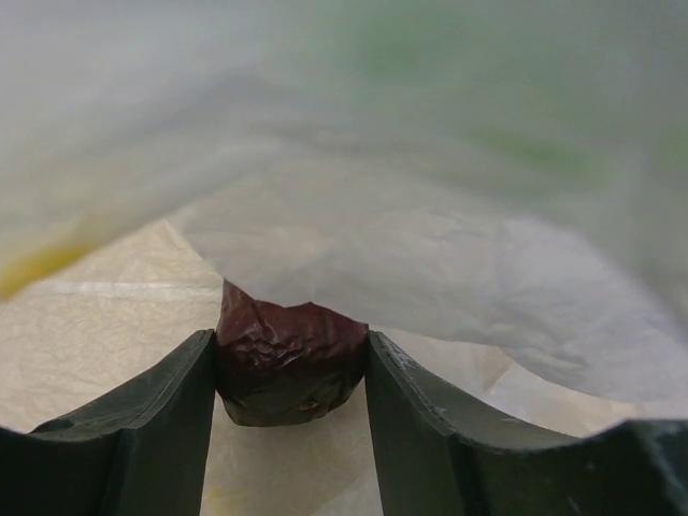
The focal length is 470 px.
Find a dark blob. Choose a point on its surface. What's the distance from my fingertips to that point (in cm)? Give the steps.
Where the fingertips would meet: at (292, 347), depth ≈ 14.8 cm
Dark blob: at (291, 349), depth ≈ 12.5 cm
Ahead = object depth − fingertip depth = 12.5 − 14.8 = -2.3 cm
Right of the fingertips ≈ 0.0 cm
Down from the fingertips ≈ -0.3 cm
Straight-line distance = √(ahead² + right² + down²) = √((-2.3)² + 0.0² + (-0.3)²) = 2.3 cm
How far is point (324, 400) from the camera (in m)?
0.135
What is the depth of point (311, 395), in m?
0.130
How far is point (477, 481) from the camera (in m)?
0.055
